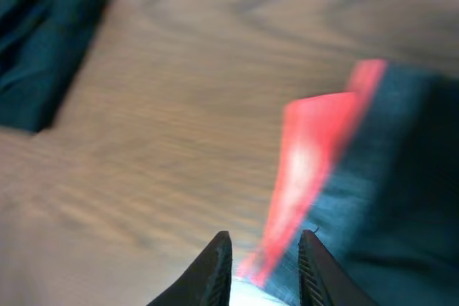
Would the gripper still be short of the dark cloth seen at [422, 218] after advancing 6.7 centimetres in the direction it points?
yes
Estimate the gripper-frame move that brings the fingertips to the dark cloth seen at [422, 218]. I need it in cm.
11.4 right, then 5.6 down, then 9.1 forward
